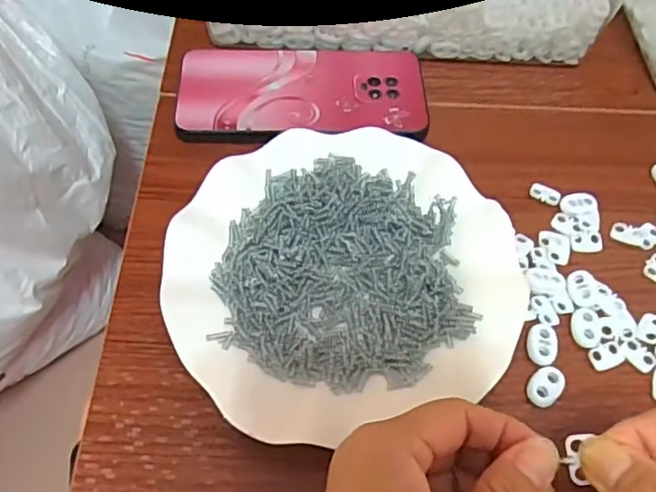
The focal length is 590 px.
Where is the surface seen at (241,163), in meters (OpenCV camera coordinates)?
(-0.051, -0.048, 0.349)

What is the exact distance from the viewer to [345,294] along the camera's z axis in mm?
320

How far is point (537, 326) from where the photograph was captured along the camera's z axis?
0.319m

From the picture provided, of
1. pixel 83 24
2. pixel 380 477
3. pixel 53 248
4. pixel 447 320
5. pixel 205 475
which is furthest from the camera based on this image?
pixel 83 24

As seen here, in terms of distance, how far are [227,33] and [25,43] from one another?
11.99 inches

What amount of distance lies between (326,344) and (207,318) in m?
0.062

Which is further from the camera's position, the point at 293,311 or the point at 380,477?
the point at 293,311

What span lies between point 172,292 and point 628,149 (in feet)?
1.008

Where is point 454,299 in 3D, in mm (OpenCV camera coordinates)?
(67, 28, 314)

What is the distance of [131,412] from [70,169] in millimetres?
398

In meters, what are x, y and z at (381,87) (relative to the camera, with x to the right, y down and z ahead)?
(0.036, -0.107, 0.400)

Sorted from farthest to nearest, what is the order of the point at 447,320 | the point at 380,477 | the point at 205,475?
1. the point at 447,320
2. the point at 205,475
3. the point at 380,477

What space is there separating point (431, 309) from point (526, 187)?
12.0cm

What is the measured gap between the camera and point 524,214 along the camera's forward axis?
36.3 cm

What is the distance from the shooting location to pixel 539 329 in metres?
0.318

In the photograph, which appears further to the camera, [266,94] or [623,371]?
[266,94]

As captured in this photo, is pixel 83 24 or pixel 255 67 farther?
pixel 83 24

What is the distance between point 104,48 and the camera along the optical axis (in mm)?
686

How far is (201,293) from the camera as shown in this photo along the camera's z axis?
0.307 meters

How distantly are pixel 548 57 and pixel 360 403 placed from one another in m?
0.292

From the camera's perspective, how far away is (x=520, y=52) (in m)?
0.427

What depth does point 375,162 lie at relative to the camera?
359mm

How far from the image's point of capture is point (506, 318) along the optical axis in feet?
0.996
